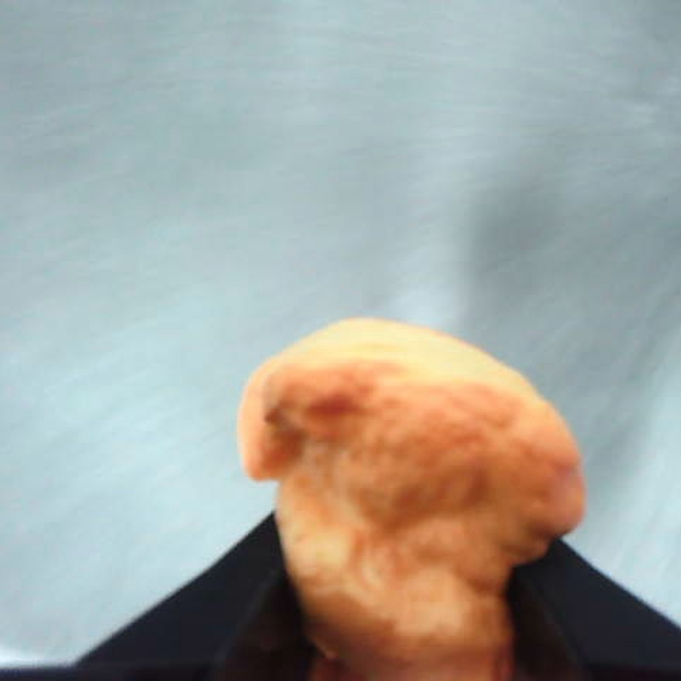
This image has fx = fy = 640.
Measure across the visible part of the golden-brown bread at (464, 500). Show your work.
True span ≈ 4.2 cm
Edge pixels: (277, 500), (583, 500)
Span in pixels = 583 - 277 = 306 px
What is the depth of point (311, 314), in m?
0.191
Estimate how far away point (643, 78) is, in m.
0.164
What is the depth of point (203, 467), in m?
0.206
